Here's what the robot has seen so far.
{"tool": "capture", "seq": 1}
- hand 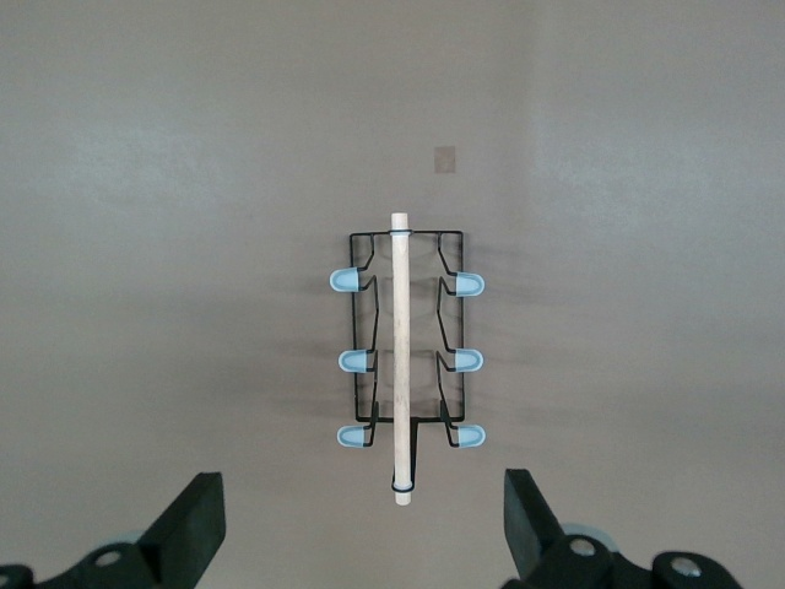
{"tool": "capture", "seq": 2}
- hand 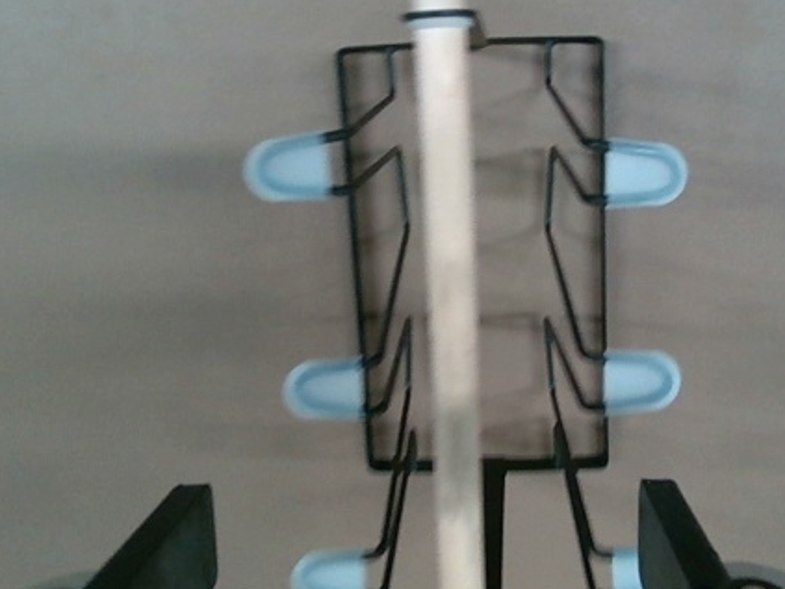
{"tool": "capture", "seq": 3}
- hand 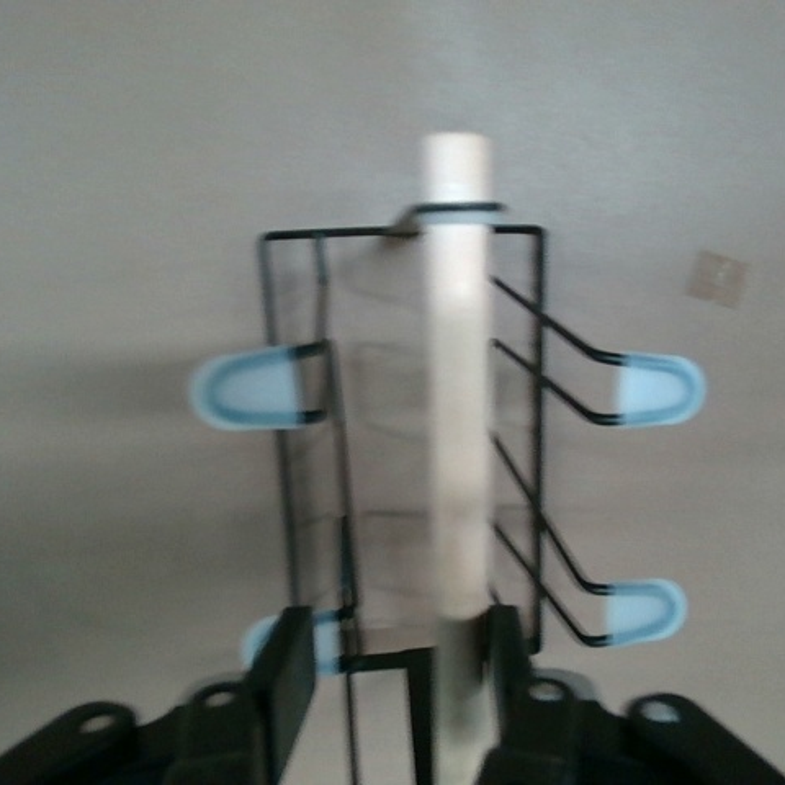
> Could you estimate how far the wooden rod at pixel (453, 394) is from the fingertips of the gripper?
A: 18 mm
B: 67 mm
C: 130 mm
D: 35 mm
B
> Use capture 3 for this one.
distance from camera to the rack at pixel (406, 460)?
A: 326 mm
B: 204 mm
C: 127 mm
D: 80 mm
A
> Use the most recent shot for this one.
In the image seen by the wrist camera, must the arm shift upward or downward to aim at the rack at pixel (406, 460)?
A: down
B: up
B
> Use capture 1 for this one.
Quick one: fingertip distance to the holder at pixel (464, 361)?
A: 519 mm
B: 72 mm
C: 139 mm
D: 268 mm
D
